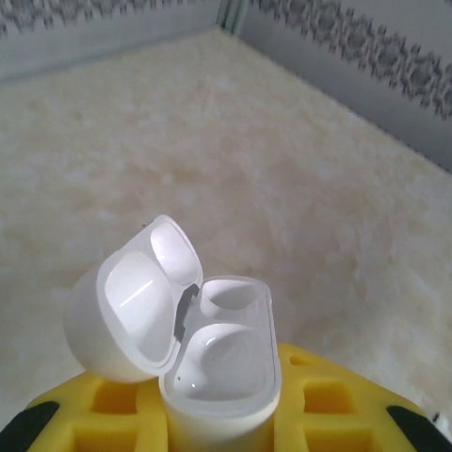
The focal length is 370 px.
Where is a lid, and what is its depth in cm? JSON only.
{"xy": [127, 306], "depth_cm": 6.6}
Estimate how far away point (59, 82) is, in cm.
44.6
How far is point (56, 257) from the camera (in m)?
0.30
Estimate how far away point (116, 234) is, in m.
0.33
